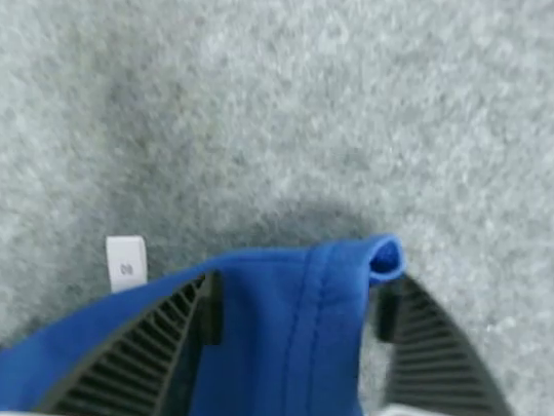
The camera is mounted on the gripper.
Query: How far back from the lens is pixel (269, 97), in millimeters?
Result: In camera coordinates, pixel (269, 97) has a depth of 146 millimeters.
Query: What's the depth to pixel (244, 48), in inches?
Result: The camera sees pixel (244, 48) at a depth of 5.9 inches.
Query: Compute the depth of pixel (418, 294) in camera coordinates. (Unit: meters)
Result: The depth of pixel (418, 294) is 0.108 meters.
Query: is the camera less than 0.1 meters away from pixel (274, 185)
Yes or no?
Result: no
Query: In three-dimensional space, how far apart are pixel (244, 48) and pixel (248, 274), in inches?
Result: Pixel (244, 48) and pixel (248, 274) sit about 2.9 inches from each other.
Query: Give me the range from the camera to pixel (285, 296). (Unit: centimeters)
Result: Pixel (285, 296) lies at roughly 11.7 centimeters from the camera.
